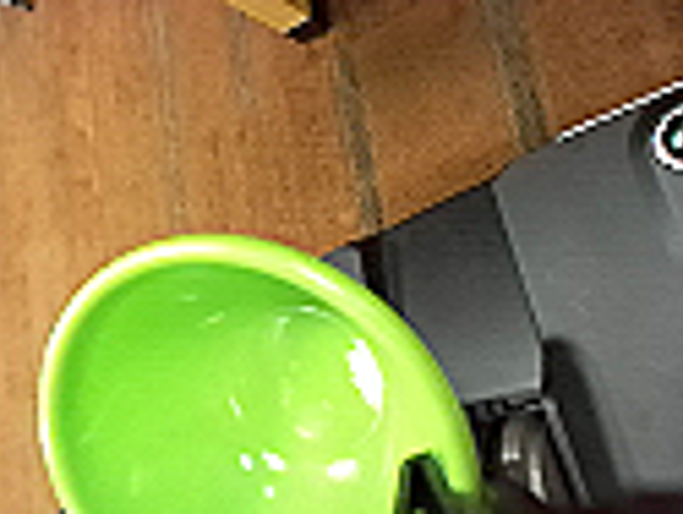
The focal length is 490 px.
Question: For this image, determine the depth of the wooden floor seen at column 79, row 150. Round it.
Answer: About 1.45 m.

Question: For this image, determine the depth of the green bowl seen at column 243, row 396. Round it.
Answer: About 0.17 m.

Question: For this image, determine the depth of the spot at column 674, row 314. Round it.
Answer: About 0.40 m.

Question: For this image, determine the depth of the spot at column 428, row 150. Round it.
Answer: About 0.86 m.

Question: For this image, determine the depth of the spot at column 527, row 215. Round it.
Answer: About 0.49 m.

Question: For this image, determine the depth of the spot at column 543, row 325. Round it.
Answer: About 0.46 m.

